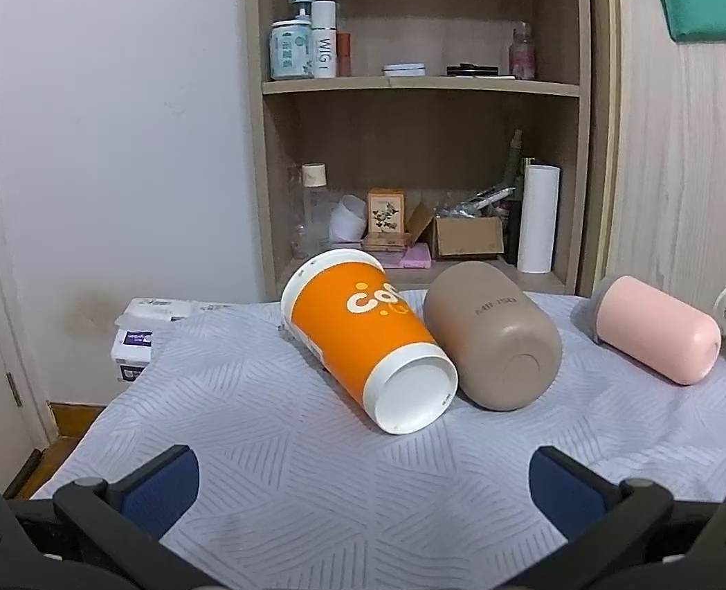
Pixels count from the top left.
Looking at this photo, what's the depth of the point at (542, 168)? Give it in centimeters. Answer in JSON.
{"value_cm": 77.5}
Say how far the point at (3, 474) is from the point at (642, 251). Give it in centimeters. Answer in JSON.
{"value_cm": 157.9}
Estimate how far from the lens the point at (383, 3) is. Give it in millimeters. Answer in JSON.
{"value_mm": 874}
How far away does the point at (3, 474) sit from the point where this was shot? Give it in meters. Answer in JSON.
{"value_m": 1.117}
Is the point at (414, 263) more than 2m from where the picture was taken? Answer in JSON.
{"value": false}
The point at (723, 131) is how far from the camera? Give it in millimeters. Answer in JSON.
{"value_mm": 599}
